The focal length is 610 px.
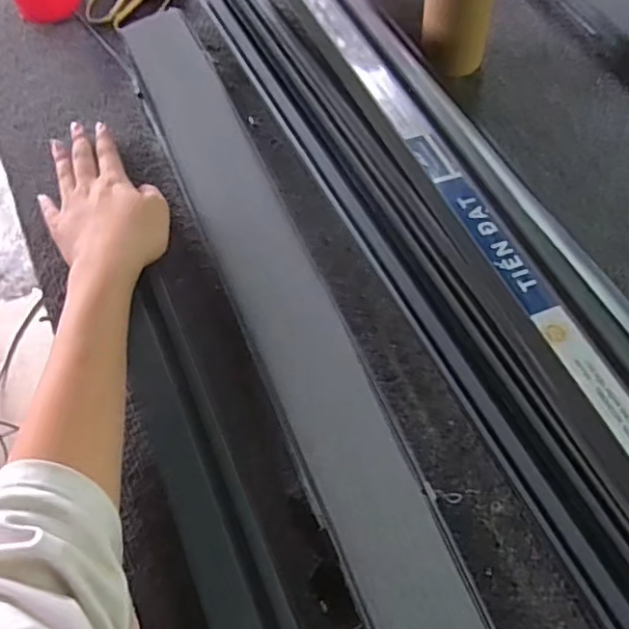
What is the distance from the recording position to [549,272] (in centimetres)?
40.5

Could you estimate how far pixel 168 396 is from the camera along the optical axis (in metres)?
0.433

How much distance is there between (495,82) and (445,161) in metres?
0.179

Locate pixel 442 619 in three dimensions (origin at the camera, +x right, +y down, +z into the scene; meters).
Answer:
(0.073, 0.175, 0.341)

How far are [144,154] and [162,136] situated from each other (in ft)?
0.083

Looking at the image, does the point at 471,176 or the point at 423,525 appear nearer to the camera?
the point at 423,525

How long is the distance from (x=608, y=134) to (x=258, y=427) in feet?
1.302

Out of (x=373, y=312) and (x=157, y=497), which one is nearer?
(x=157, y=497)

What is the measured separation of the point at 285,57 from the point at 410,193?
202mm

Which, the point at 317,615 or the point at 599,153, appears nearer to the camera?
the point at 317,615

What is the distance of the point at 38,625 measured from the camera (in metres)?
0.281

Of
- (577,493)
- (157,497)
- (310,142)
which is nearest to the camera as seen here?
(577,493)

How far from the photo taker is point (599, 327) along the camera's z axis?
38.4cm

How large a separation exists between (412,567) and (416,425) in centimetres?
9.6

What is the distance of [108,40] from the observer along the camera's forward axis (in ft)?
2.089

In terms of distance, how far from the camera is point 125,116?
59.0 cm

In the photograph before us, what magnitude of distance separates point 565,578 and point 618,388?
4.79 inches

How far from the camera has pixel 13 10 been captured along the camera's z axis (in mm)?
678

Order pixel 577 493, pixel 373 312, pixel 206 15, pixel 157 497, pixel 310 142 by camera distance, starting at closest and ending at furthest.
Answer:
pixel 577 493
pixel 157 497
pixel 373 312
pixel 310 142
pixel 206 15

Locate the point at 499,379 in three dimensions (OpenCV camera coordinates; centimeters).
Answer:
(12.3, 4.4, 40.3)

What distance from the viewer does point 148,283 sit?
473 mm

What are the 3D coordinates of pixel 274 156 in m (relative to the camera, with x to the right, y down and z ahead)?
(-0.035, -0.137, 0.547)

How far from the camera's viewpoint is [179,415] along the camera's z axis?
0.425 m
